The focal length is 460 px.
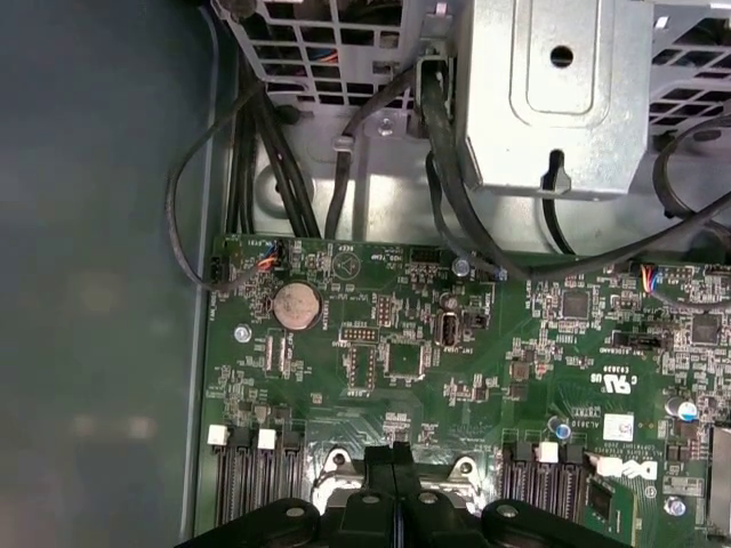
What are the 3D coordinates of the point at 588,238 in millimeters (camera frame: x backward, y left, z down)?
(-213, -107, -19)

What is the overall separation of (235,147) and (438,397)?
5.89 inches

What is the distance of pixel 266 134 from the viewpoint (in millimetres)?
210

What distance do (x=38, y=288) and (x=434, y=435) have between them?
6.26 inches

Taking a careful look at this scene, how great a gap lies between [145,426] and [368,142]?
0.153 metres

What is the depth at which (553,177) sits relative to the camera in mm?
120

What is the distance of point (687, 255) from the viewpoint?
209 millimetres

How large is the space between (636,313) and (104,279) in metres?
0.207

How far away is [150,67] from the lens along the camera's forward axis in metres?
0.143

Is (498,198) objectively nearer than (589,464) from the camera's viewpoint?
No

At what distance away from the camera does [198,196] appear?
188 mm

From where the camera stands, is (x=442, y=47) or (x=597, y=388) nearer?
(x=442, y=47)

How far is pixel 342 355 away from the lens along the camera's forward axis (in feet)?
0.659

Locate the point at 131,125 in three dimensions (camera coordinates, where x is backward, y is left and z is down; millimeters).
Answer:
(-134, 69, -46)

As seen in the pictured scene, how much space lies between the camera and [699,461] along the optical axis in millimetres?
198

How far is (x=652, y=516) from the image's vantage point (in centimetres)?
19.7
